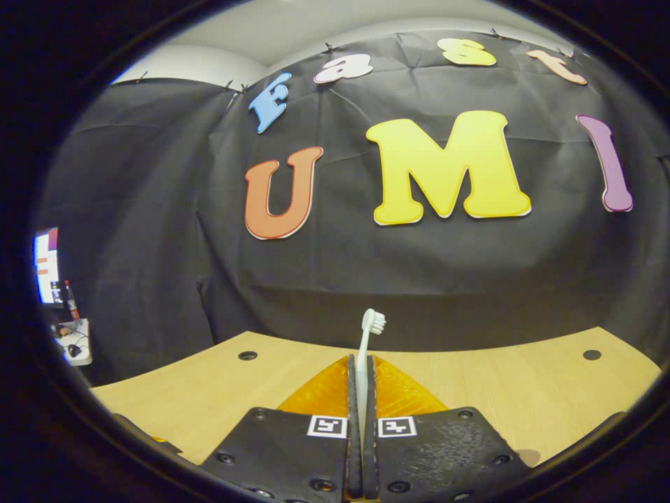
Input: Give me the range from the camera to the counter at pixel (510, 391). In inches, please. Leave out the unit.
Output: 8.9
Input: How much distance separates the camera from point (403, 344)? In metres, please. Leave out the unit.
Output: 0.484
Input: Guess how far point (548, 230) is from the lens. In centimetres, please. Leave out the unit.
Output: 30.6
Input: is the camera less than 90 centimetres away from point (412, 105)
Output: Yes.
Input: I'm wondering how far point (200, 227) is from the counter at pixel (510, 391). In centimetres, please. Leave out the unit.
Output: 113.9
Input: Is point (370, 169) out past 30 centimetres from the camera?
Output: Yes.
